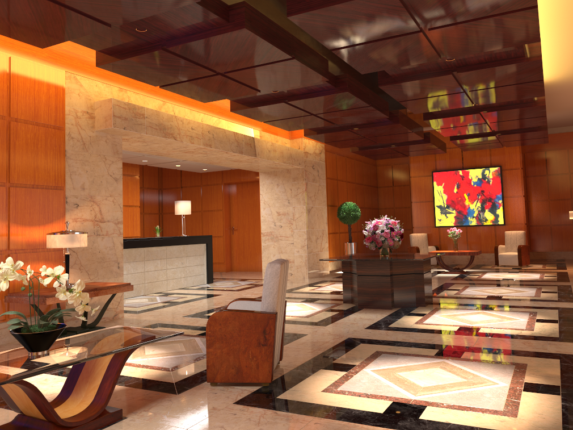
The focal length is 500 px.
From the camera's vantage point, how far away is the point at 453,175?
15.3 m

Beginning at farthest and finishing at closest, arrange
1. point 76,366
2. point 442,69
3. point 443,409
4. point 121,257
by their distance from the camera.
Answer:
point 121,257
point 442,69
point 76,366
point 443,409

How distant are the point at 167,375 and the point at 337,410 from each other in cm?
170

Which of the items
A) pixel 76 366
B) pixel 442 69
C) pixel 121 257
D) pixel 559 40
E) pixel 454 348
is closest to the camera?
pixel 76 366

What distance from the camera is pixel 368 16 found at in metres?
4.86

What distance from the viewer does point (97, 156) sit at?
725cm

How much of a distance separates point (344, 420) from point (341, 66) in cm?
712

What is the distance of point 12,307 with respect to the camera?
600 centimetres

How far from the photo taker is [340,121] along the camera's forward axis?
31.8 feet

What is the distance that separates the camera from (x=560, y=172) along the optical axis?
1589cm

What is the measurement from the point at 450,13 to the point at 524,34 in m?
1.21

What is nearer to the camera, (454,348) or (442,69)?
(454,348)

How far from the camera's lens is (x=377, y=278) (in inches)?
297

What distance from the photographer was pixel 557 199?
1595 centimetres

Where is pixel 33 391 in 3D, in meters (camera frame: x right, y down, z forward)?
(-1.43, 0.99, 2.89)

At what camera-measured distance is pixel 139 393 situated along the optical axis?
12.9ft

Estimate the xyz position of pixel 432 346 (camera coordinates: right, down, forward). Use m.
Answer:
(1.46, 1.32, 5.12)

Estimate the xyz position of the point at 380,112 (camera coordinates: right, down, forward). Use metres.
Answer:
(1.72, -1.86, 9.06)

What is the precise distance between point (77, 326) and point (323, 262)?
779cm

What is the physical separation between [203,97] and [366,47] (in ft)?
9.57

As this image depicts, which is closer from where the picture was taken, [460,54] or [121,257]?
[460,54]

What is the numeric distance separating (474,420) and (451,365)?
4.12ft

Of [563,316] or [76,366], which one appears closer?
[76,366]
